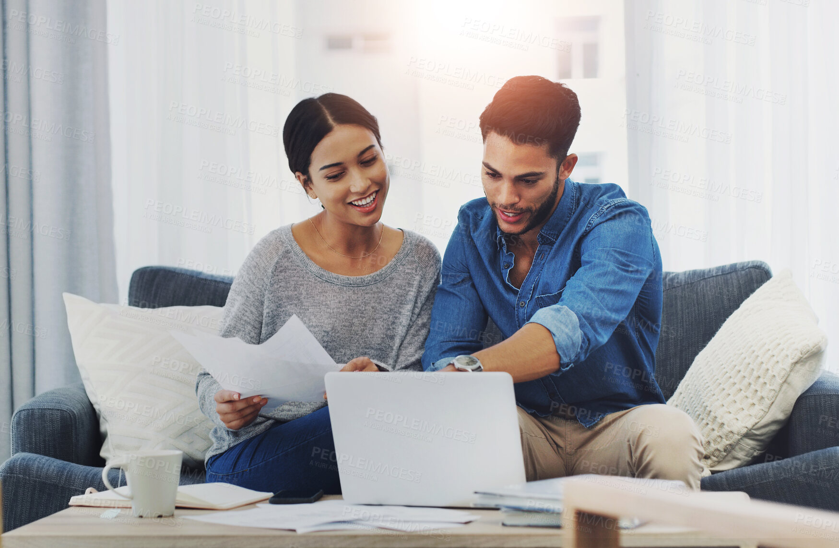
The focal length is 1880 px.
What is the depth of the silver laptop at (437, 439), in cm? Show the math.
Opposite edges: (332, 438), (520, 438)
Actual span ≈ 20.8 cm
Apparent span = 520 - 332 = 188 px
Distance from the camera = focal length * actual span / apparent span = 1880 * 20.8 / 188 = 208.0 cm
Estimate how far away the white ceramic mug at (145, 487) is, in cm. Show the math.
Opposite edges: (102, 477), (179, 477)
Actual span ≈ 8.6 cm
Apparent span = 179 - 102 = 77 px
Distance from the camera = focal length * actual span / apparent span = 1880 * 8.6 / 77 = 210.0 cm
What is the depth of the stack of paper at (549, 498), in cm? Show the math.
Opposite edges: (499, 489), (686, 491)
Actual span ≈ 20.1 cm
Apparent span = sqrt((686 - 499)^2 + (491 - 489)^2) = 187 px
Distance from the camera = focal length * actual span / apparent span = 1880 * 20.1 / 187 = 202.1 cm
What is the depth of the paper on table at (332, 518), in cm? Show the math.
Opposite edges: (189, 519), (471, 513)
Actual span ≈ 30.6 cm
Apparent span = sqrt((471 - 189)^2 + (519 - 513)^2) = 282 px
Distance from the camera = focal length * actual span / apparent span = 1880 * 30.6 / 282 = 204.0 cm
